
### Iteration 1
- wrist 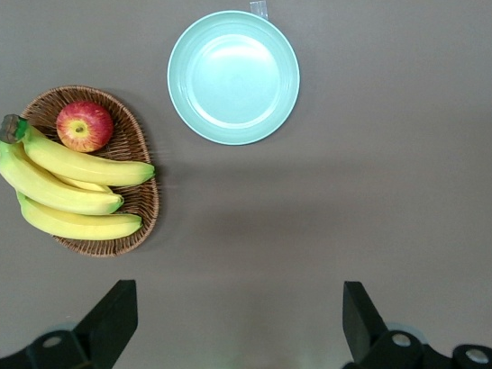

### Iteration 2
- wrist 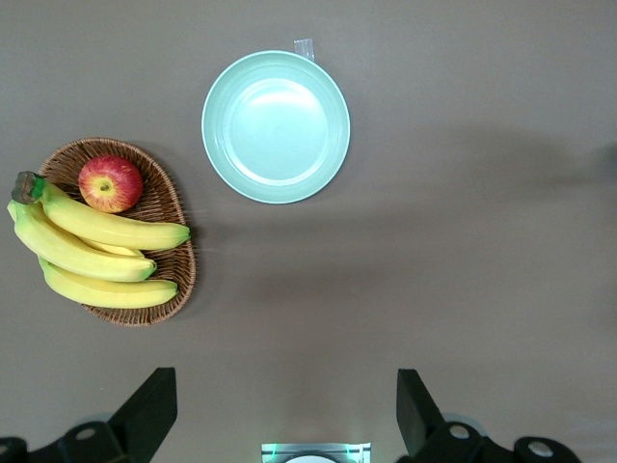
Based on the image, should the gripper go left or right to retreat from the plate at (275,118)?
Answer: Right
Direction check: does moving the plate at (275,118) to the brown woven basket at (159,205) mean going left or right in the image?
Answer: Left
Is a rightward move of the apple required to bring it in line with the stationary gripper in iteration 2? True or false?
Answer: True
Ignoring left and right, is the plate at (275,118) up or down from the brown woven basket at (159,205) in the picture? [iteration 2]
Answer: Up
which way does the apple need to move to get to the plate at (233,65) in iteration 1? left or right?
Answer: Right
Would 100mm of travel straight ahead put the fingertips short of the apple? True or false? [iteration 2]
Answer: True
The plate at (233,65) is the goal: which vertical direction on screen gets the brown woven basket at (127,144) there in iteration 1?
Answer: Up
